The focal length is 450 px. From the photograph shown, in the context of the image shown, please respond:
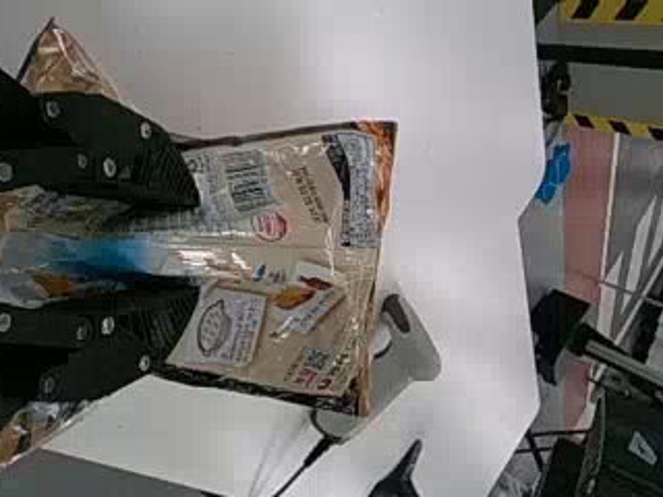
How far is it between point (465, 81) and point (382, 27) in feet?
0.462

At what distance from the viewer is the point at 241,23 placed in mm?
273

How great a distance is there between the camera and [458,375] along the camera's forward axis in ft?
2.798

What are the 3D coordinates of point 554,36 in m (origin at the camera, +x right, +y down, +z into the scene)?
(1.085, -1.037, 2.142)

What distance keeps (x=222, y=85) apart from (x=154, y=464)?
0.283 meters

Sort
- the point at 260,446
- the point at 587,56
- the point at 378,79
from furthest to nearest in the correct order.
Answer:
1. the point at 587,56
2. the point at 260,446
3. the point at 378,79

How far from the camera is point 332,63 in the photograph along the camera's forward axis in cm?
33.1

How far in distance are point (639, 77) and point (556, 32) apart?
1.447 feet

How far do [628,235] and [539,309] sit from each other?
2424 millimetres

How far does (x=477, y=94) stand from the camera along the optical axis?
0.477 metres

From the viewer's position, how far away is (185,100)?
0.871 ft

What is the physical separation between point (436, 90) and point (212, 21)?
9.32 inches

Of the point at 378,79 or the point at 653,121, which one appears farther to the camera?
the point at 653,121

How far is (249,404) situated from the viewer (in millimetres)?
397

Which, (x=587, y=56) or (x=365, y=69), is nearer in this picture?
(x=365, y=69)

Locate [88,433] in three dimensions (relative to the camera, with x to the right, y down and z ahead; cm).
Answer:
(-16.0, 12.2, 29.8)

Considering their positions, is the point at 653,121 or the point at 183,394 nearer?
the point at 183,394

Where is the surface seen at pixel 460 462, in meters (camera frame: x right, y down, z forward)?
(0.318, 0.527, 1.091)

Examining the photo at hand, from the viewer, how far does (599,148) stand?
10.456ft

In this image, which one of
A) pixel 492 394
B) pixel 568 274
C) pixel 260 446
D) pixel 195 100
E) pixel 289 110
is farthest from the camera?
pixel 568 274

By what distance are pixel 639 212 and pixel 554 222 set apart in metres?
2.682

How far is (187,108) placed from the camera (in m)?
0.268

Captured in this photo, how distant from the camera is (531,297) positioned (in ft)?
10.976
